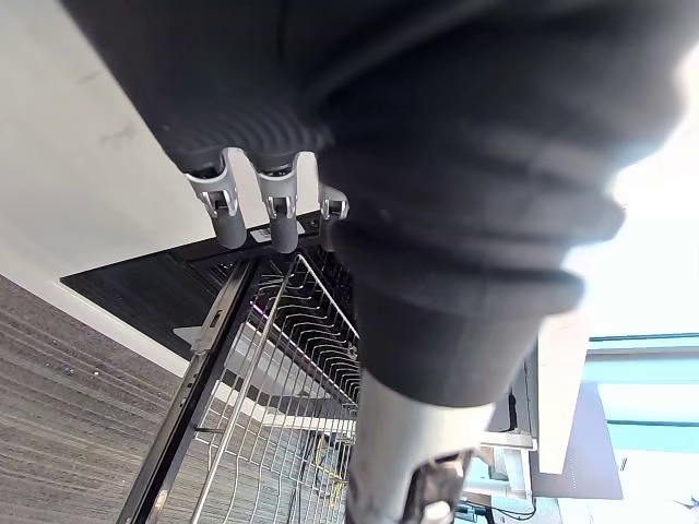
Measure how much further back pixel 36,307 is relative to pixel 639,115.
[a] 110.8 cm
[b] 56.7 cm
[b] 56.7 cm
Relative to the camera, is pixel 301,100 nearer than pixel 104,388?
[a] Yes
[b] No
[a] Yes
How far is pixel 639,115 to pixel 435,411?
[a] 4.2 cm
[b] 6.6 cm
[b] 6.6 cm
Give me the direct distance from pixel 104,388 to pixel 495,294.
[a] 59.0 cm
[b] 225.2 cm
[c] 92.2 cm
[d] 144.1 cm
[c] 92.2 cm
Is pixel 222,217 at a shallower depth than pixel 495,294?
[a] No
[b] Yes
[a] No
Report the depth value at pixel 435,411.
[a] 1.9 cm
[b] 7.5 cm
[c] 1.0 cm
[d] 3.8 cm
[b] 7.5 cm
